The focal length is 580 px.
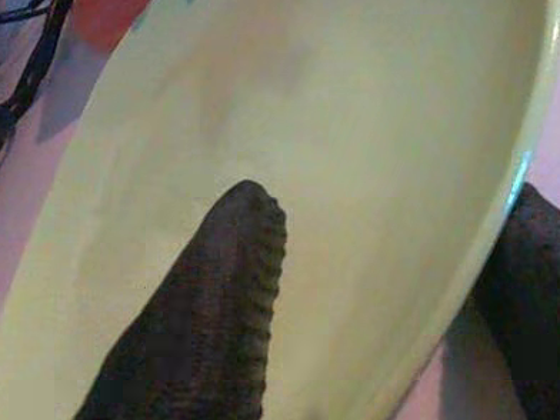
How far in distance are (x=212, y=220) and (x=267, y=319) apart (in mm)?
18

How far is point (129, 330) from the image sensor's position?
0.075m

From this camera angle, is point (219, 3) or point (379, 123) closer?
point (379, 123)

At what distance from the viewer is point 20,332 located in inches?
8.94

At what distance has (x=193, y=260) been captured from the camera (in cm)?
8.0

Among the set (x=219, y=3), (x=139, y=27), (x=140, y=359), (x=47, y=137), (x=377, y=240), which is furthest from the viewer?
(x=47, y=137)

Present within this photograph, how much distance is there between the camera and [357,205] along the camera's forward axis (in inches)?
5.00

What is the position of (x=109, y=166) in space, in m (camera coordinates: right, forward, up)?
(-0.074, 0.255, 0.019)

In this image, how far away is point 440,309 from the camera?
2.99 inches

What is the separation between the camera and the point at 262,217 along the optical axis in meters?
0.090

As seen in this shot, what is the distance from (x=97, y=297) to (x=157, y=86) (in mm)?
93

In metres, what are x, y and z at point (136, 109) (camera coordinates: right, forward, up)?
(-0.063, 0.256, 0.044)

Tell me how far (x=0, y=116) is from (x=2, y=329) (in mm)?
282

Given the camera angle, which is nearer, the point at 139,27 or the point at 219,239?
the point at 219,239

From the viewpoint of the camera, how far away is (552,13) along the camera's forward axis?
3.81 inches

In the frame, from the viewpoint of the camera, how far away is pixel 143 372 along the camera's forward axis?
6.6cm

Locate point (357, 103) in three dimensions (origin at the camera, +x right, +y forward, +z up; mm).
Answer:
(20, 145, 27)

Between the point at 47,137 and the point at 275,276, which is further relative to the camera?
the point at 47,137

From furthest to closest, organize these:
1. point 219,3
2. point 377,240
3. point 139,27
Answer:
point 139,27, point 219,3, point 377,240

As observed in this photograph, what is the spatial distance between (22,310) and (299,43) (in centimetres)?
14.9

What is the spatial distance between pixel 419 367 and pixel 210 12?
19.6 cm

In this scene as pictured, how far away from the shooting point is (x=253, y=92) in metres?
0.192

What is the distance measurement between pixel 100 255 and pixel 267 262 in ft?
0.511
